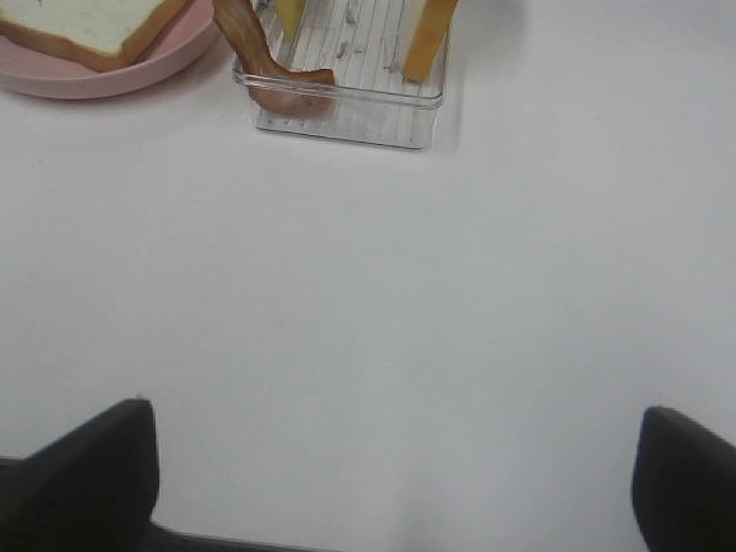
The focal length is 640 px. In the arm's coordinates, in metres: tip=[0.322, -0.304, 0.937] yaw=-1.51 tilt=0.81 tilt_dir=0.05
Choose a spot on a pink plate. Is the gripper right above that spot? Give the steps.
Pink plate: at (32, 73)
Going straight down, the gripper lands at: (382, 531)
Gap right in the picture ≈ -0.239 m
Gap up in the picture ≈ 0.289 m
Picture right, in the arm's axes = (cos(yaw), sin(yaw)) = (cos(-1.51), sin(-1.51)) = (0.061, -0.998)
Picture up, in the arm's axes = (-sin(yaw), cos(yaw)) = (0.998, 0.061)
Move = gap right * picture right + gap up * picture up = -0.239 * (0.061, -0.998) + 0.289 * (0.998, 0.061) = (0.274, 0.256) m
New position = tip + move = (0.322, -0.304) + (0.274, 0.256) = (0.596, -0.048) m
Distance to move = sqrt(0.274^2 + 0.256^2) = 0.375 m
Lined up (within 0.02 m)? 0.375 >= 0.02, so no
